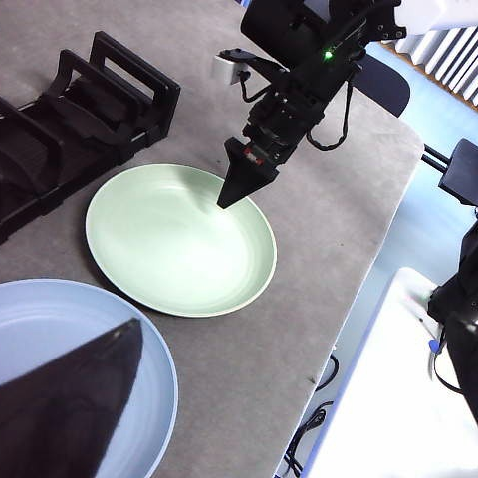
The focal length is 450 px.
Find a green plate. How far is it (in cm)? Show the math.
Location: (191, 258)
Opposite edges: (94, 197), (267, 283)
Size in pixels = √((267 − 94)² + (283 − 197)²) = 193 px
Real size ≈ 19.9 cm
Depth = focal length × real size ÷ size in pixels = 450 × 19.9 ÷ 193 = 46.4 cm
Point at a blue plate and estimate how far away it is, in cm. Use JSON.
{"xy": [25, 323], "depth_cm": 37.4}
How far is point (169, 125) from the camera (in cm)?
58.6
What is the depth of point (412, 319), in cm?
57.2
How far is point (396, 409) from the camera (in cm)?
48.1
